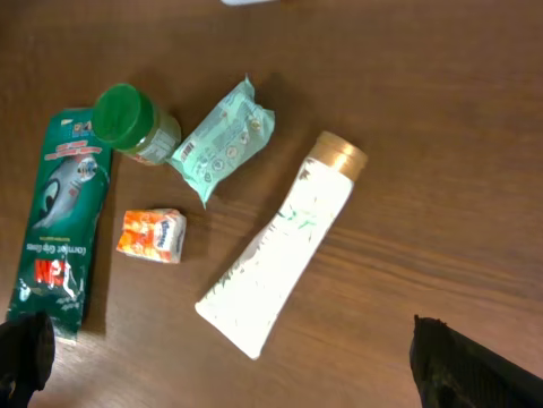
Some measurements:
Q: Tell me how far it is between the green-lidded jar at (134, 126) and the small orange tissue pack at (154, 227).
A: 10.9 centimetres
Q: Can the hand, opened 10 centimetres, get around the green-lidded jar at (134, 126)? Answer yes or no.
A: Yes
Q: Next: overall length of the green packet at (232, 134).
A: 11.2 centimetres
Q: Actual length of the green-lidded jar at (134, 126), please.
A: 9.9 centimetres
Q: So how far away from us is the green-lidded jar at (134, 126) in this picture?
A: 37.1 centimetres
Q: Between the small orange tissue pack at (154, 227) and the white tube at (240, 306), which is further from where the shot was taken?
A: The small orange tissue pack
